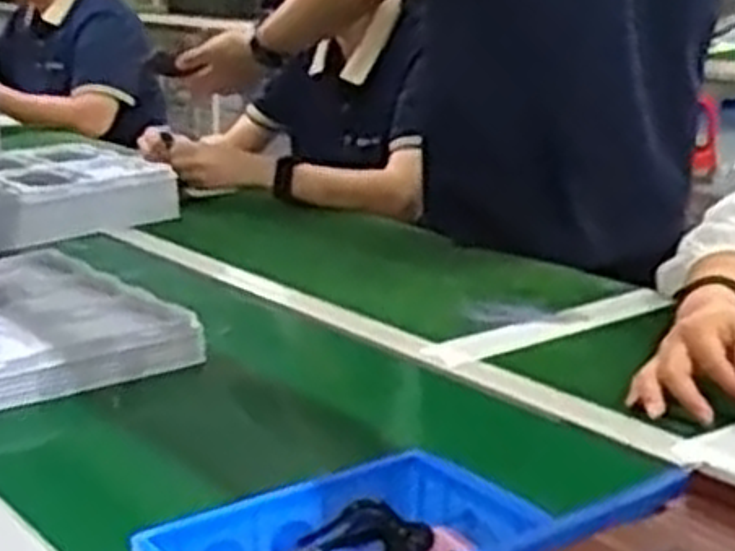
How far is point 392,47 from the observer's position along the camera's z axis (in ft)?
5.87

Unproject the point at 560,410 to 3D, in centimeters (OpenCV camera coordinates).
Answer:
(15.3, 10.8, 94.9)

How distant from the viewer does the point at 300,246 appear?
1.60 m

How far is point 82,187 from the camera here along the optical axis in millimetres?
1551

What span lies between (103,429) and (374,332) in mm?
271

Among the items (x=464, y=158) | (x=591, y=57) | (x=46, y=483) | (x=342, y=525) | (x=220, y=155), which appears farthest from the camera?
(x=220, y=155)

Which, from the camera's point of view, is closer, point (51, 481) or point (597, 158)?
point (51, 481)

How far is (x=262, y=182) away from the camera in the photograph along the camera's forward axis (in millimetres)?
1735

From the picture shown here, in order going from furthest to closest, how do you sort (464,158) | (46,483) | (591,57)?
(464,158) > (591,57) > (46,483)

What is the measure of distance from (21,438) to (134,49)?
1847 mm

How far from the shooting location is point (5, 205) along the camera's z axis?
150.1cm

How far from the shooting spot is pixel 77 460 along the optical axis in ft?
3.26

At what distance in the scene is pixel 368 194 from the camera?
170.4 cm

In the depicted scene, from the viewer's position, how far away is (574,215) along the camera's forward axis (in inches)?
59.42

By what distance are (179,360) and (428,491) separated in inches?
16.43

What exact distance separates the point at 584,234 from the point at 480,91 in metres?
0.22

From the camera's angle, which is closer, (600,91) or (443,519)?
(443,519)

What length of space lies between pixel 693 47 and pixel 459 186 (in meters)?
0.34

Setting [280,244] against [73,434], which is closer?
[73,434]

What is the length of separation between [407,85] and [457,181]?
0.734 feet

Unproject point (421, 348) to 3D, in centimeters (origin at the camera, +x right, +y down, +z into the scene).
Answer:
(4.9, 6.7, 107.9)

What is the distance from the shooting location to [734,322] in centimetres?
94.8

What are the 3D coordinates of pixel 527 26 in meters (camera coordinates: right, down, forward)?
(0.181, -0.283, 1.373)
